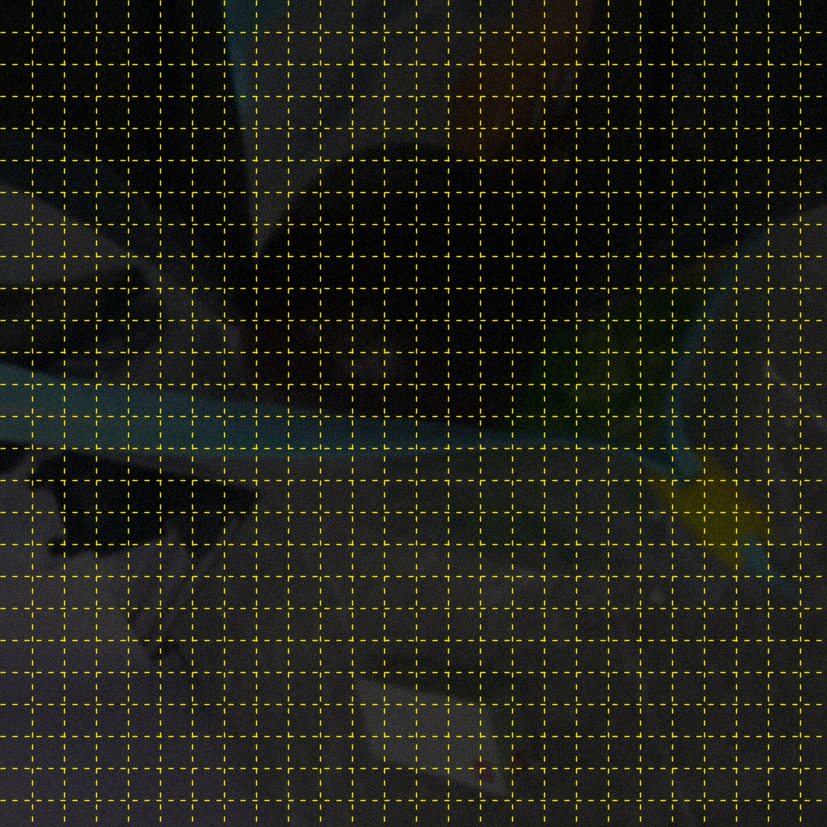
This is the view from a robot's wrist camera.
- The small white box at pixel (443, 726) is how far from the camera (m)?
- Approx. 0.447 metres
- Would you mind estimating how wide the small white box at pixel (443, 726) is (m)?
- Approx. 0.065 metres
